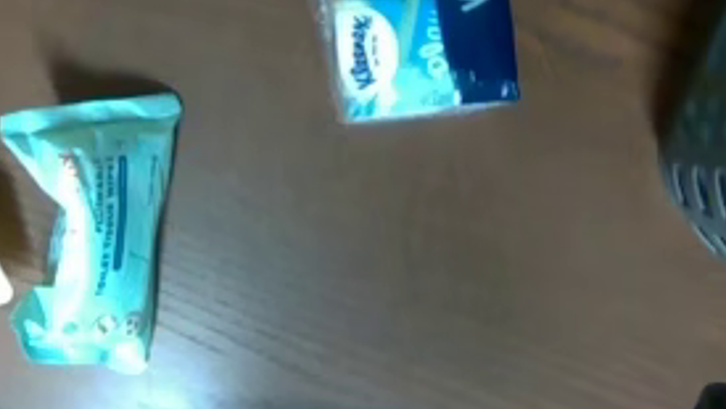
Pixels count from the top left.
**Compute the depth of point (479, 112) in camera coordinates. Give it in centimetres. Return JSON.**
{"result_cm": 41.6}

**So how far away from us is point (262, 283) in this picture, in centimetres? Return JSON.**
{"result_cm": 41.4}

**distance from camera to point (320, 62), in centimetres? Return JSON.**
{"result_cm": 40.6}

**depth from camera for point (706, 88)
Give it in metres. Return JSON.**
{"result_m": 0.385}

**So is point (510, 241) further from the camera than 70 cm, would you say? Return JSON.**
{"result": false}

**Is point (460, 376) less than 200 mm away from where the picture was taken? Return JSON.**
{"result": false}

